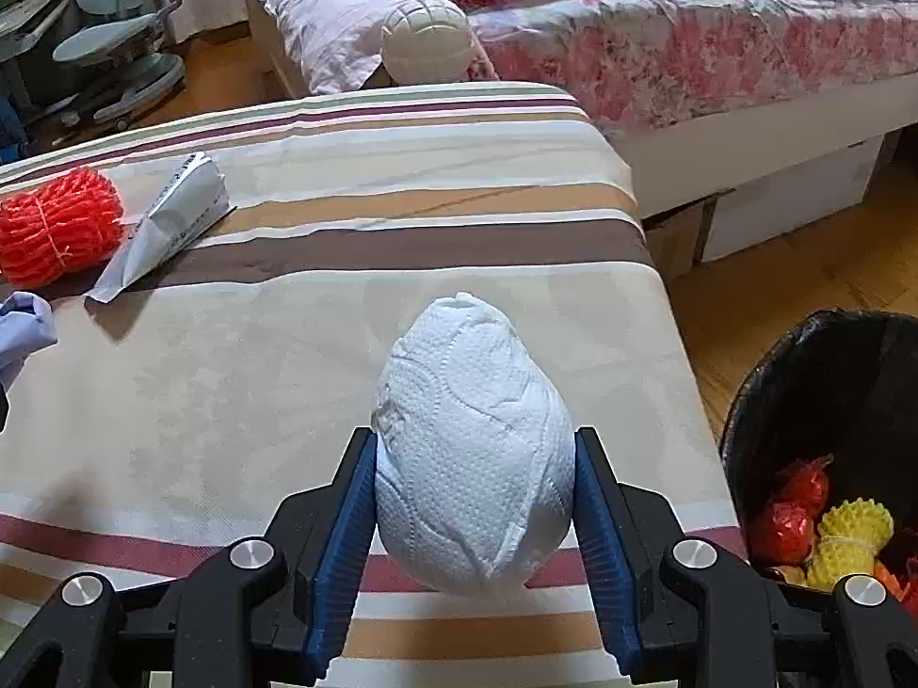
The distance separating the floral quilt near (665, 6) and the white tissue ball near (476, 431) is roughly 28 inches.
